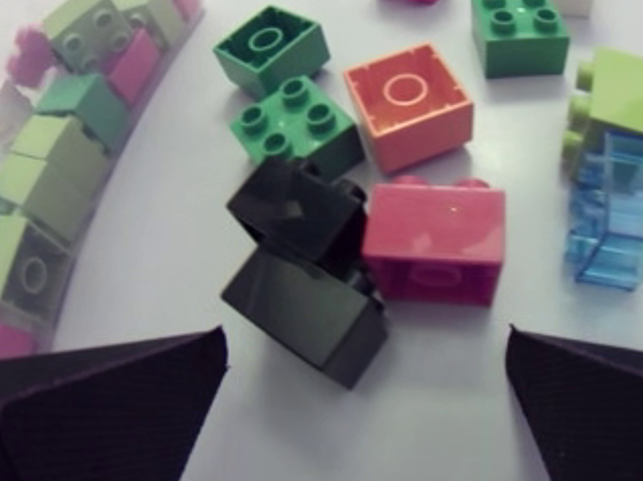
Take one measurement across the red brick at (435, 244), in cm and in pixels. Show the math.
Physical span ≈ 3.1 cm
Edge pixels: (362, 244), (504, 244)
Apparent span = 504 − 362 = 142 px
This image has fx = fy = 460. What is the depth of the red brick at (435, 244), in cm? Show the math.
Depth = focal length × physical span / apparent span = 460 × 3.1 / 142 = 10.0 cm
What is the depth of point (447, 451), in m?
0.106
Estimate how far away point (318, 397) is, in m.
0.119
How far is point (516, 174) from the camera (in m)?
0.140
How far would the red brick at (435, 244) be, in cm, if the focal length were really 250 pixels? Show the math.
Depth = focal length × physical span / apparent span = 250 × 3.1 / 142 = 5.5 cm
